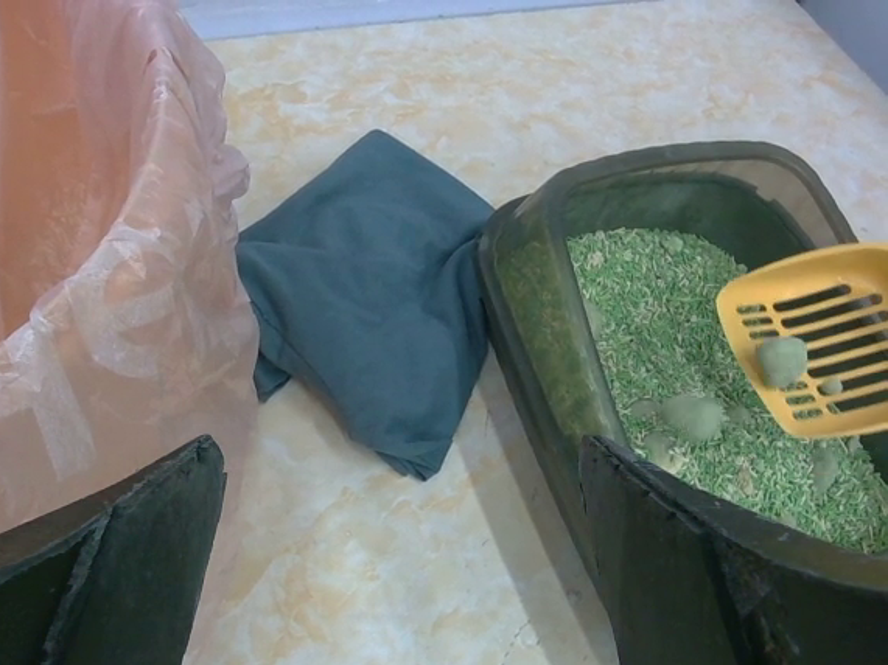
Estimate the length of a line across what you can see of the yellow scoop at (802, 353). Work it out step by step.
Real span ~ 10.2 cm
Endpoints: (802, 254), (802, 437)
Span in the image = 437 - 254 = 183 px
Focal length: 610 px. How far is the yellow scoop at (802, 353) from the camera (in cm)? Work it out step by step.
Distance = focal length * real span / span in the image = 610 * 10.2 / 183 = 34.0 cm
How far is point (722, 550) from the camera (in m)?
0.082
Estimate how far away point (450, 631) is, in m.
0.345
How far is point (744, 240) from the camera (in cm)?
46.5
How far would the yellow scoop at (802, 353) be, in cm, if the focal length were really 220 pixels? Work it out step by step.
Distance = focal length * real span / span in the image = 220 * 10.2 / 183 = 12.3 cm
